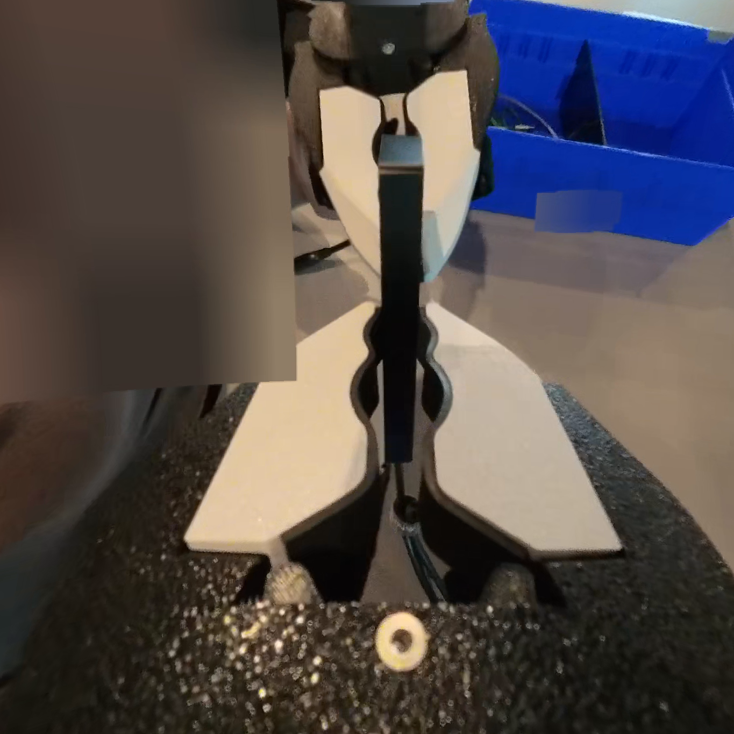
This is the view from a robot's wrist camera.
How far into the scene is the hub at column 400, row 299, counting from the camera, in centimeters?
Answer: 11.5
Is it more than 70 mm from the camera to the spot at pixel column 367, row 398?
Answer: Yes
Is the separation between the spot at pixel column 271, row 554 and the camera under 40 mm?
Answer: No
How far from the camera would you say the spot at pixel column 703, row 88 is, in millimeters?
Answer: 436
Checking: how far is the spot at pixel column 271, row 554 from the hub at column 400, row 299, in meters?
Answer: 0.071
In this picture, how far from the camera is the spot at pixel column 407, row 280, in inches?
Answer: 4.4
